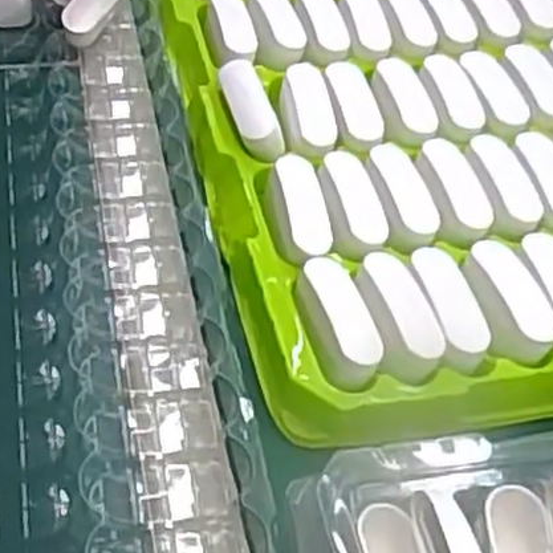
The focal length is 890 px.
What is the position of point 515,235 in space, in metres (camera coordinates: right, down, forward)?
(0.127, -0.024, 0.509)

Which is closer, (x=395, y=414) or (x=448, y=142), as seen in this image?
(x=395, y=414)

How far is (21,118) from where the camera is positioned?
0.518 metres

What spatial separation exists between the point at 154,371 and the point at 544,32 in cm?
35.2

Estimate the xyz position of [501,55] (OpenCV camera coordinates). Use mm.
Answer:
(144, -144, 593)

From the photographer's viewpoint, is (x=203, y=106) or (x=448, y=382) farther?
(x=203, y=106)

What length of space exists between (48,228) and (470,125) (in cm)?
25.9

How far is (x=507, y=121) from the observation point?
1.828ft

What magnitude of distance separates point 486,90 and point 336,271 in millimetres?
184

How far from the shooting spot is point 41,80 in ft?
1.772

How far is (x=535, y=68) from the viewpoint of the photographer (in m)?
0.590

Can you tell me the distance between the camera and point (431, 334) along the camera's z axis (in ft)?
1.493

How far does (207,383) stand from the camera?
445 millimetres

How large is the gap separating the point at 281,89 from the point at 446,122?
10.0 centimetres

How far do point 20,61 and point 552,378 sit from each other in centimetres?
35.9

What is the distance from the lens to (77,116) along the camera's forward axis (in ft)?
1.734

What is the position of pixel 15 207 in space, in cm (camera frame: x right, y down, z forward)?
(-14.7, -3.8, 48.9)

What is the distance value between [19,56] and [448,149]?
27.4 centimetres

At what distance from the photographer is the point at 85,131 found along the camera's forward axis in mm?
525

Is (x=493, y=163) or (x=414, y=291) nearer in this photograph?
(x=414, y=291)

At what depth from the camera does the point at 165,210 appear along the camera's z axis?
19.89 inches
